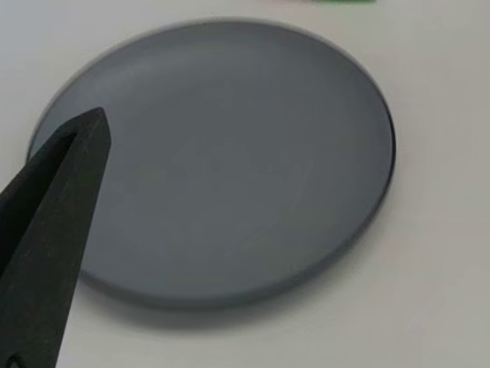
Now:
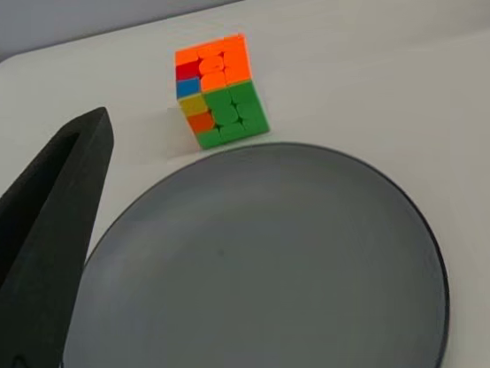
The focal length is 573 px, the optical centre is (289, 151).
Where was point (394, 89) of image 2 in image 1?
[375, 3]
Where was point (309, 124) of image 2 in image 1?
[291, 18]
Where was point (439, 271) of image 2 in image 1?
[391, 140]
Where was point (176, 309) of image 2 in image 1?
[143, 145]
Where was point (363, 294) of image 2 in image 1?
[319, 154]
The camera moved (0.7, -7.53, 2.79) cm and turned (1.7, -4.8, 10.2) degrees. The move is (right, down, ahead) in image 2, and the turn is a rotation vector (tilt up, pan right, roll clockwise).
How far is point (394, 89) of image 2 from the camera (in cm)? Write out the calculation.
Same point in image 1: (375, 3)
Lens distortion: small
Without the rotation = (375, 3) rotated by (-1.7, 4.8, -10.2) degrees = (397, 2)
Parallax in y = 2 − 89 = -87 px
Pixels from centre = 2 − 151 = -149 px
Depth = (focal length × move down − pixels from centre × move ahead) ÷ parallax = (573 × (-7.53) − (-149) × 2.79) ÷ (-87) = (-4314.69 − (-415.71)) ÷ (-87) = -3898.98 ÷ (-87) = 44.8 cm
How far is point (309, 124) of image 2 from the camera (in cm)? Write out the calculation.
Same point in image 1: (291, 18)
Lens distortion: small
Without the rotation = (291, 18) rotated by (-1.7, 4.8, -10.2) degrees = (317, 33)
Parallax in y = 33 − 124 = -91 px
Pixels from centre = 33 − 151 = -118 px
Depth = (focal length × move down − pixels from centre × move ahead) ÷ parallax = (573 × (-7.53) − (-118) × 2.79) ÷ (-91) = (-4314.69 − (-329.22)) ÷ (-91) = -3985.47 ÷ (-91) = 43.8 cm
